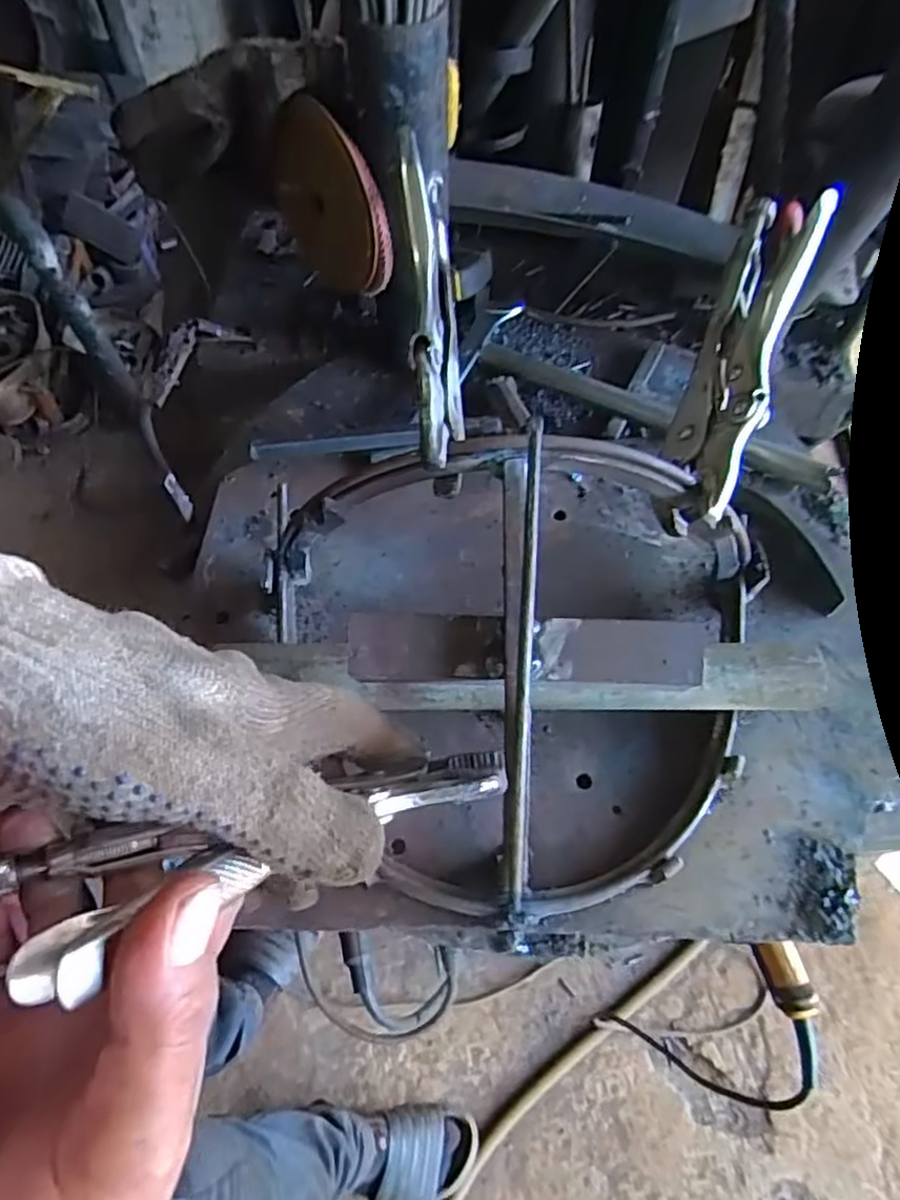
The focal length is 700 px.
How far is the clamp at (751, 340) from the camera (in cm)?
34.2
